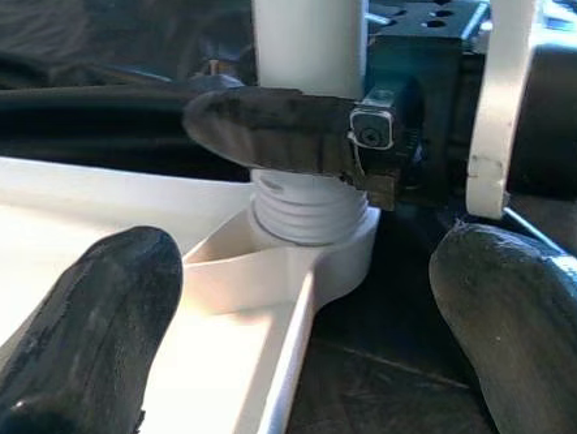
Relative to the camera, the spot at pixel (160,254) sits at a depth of 9 cm.
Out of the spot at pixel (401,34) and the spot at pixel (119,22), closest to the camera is the spot at pixel (401,34).
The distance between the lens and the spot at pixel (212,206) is 23 cm.
